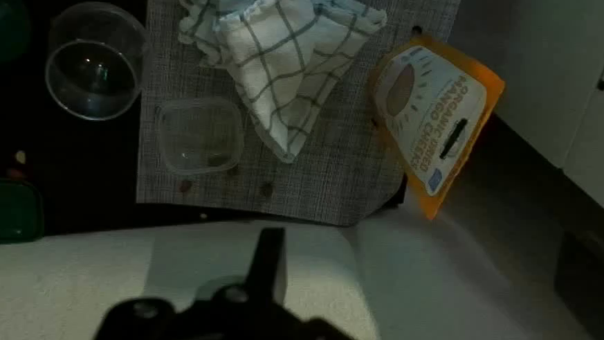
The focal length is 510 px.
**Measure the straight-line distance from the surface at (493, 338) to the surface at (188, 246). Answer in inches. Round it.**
15 in

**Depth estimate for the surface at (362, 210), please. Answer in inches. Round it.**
27 in

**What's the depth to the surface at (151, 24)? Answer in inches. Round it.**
20 in

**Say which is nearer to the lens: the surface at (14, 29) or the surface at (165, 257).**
the surface at (14, 29)

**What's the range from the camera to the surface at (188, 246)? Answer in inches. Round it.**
25 in

